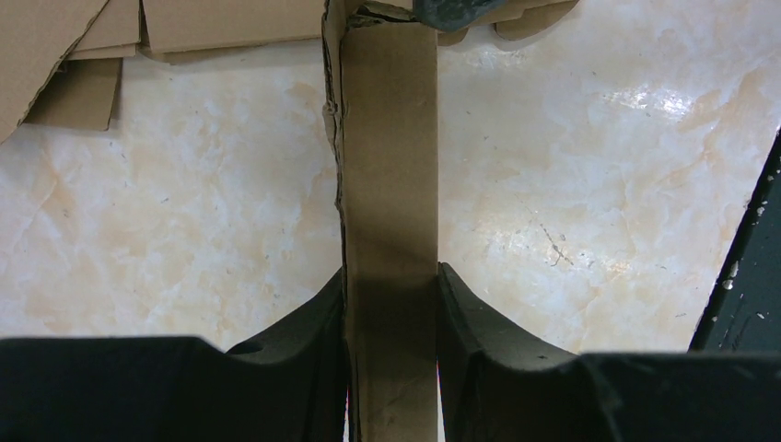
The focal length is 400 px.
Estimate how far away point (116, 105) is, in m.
0.277
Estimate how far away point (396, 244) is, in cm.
12.4
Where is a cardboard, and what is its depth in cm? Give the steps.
Position in the image: (380, 51)
Edge pixels: (342, 221), (437, 219)
Size in pixels = √((437 − 342)² + (221 − 219)²) = 95 px
True size ≈ 2.9 cm
Distance from the camera = focal length × true size ÷ size in pixels = 400 × 2.9 ÷ 95 = 12.2 cm
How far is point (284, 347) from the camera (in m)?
0.073
